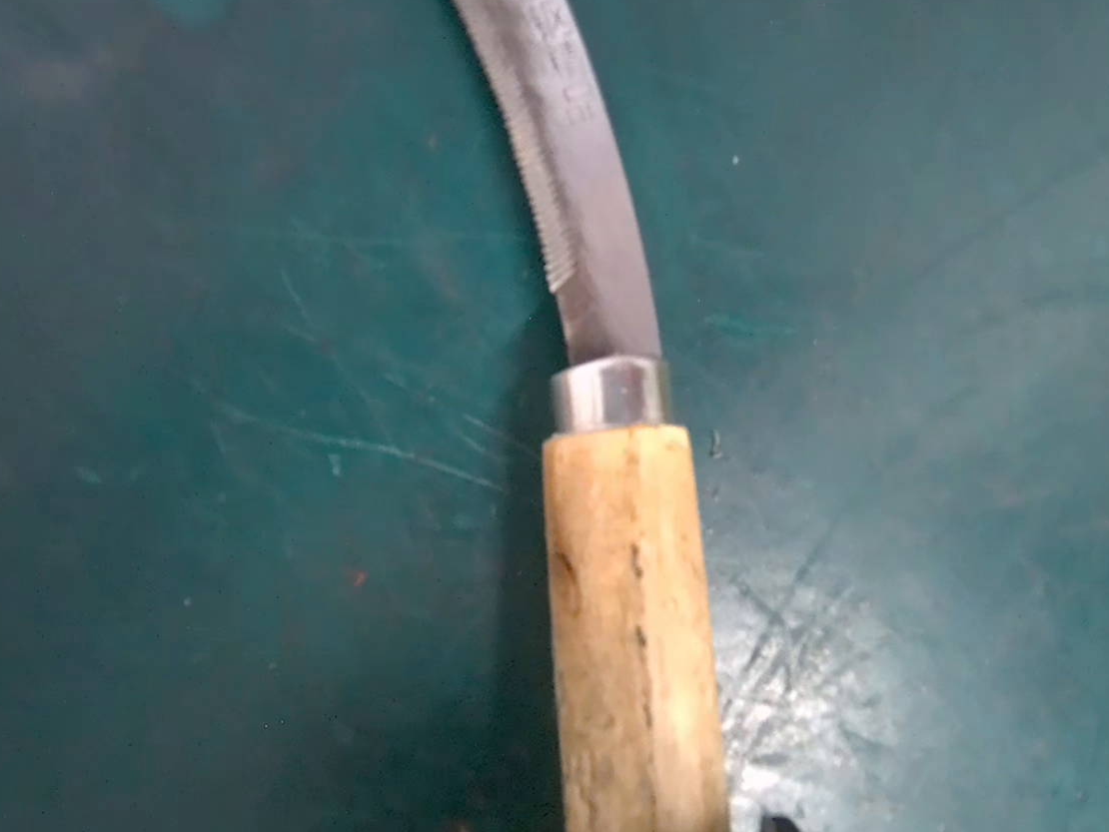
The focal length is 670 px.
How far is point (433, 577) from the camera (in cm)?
9.5
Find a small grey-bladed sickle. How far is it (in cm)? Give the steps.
Location: (561, 154)
Opposite edges: (511, 140), (604, 107)
Apparent size = √((604 − 511)² + (140 − 107)²) = 99 px
Actual size ≈ 1.4 cm
Depth = focal length × actual size ÷ apparent size = 670 × 1.4 ÷ 99 = 9.5 cm
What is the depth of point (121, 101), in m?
0.087
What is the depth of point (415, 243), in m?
0.095
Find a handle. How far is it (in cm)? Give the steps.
Location: (641, 741)
Opposite edges: (562, 776), (724, 762)
Apparent size = √((724 − 562)² + (776 − 762)²) = 163 px
Actual size ≈ 2.0 cm
Depth = focal length × actual size ÷ apparent size = 670 × 2.0 ÷ 163 = 8.2 cm
